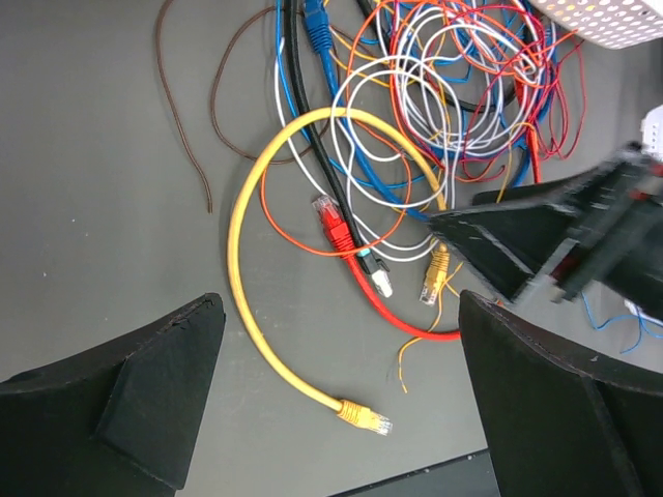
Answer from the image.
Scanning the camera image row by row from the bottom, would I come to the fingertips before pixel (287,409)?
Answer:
No
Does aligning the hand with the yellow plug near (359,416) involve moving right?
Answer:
Yes
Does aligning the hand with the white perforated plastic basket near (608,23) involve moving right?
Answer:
Yes
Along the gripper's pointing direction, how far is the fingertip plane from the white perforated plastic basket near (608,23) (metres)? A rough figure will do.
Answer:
0.31 m
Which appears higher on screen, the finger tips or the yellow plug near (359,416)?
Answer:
The finger tips
